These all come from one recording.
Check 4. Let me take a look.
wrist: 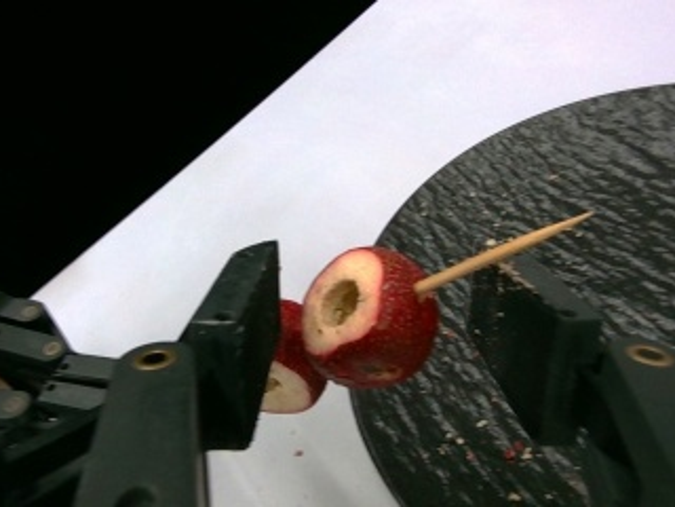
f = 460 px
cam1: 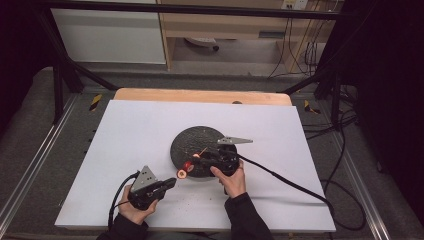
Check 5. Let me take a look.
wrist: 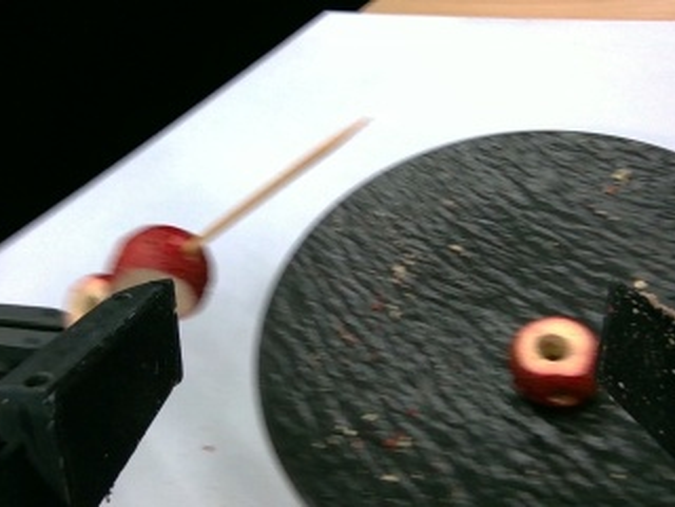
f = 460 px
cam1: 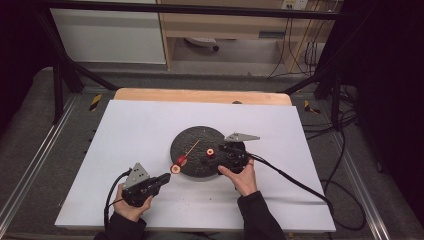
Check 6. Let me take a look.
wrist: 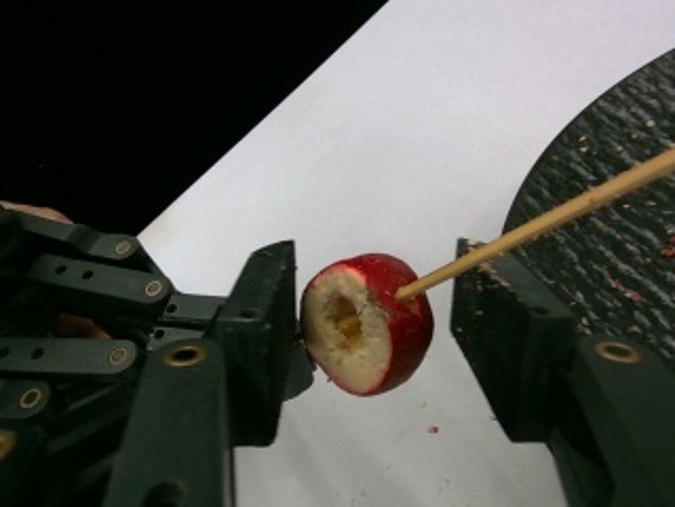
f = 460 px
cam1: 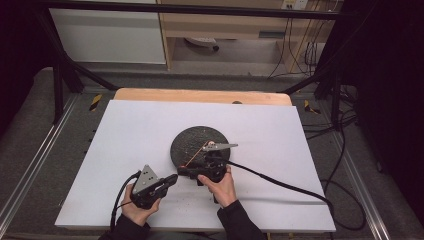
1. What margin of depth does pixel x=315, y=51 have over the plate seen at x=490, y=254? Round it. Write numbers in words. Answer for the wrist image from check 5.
Ten inches
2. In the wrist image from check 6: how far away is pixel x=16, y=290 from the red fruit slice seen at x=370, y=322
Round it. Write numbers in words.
Six inches
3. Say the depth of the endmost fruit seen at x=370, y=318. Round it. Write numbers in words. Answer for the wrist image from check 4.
Three inches
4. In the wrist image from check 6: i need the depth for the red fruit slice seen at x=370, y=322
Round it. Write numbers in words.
Four inches
